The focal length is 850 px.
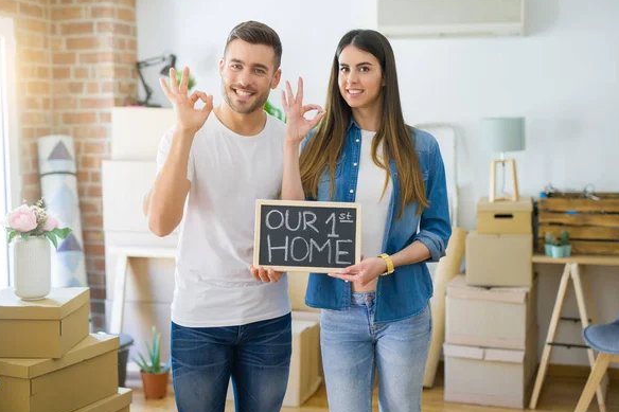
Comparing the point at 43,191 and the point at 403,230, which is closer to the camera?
the point at 403,230

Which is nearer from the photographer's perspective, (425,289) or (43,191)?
(425,289)

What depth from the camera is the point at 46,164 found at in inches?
183

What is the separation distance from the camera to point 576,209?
4.28 m

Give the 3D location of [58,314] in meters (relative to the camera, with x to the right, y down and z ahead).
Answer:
(-0.83, 0.36, 2.80)

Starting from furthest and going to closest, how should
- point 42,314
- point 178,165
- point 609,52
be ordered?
point 609,52
point 42,314
point 178,165

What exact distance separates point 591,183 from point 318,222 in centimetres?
280

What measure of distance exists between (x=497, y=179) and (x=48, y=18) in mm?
2692

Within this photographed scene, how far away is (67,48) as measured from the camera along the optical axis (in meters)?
4.83

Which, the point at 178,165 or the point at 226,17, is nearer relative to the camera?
the point at 178,165

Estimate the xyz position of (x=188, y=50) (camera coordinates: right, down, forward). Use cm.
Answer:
(-72, -92, 501)

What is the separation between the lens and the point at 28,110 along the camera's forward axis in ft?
15.3

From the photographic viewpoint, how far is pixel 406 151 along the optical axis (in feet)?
7.39

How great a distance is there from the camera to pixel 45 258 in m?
2.91

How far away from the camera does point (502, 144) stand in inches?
171

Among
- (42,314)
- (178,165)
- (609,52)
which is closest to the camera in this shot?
(178,165)

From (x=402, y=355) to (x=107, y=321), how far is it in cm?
281

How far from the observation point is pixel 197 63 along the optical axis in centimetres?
499

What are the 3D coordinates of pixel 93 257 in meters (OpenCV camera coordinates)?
(-1.24, 0.30, 4.88)

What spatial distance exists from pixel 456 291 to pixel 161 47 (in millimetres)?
2262

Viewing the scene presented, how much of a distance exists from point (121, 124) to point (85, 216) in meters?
0.66

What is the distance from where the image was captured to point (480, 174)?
15.5 ft

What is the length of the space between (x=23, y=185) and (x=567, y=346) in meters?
2.98
